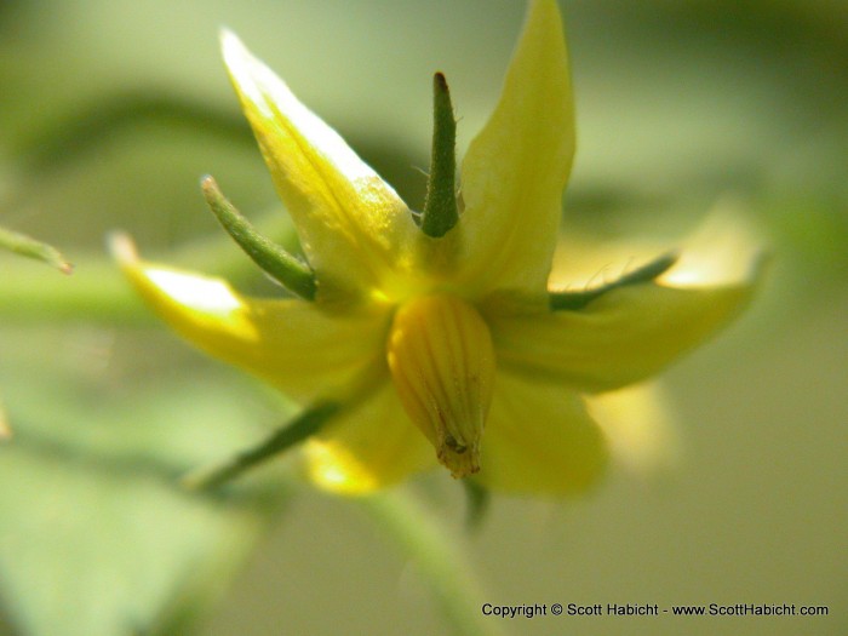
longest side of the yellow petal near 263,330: 1cm
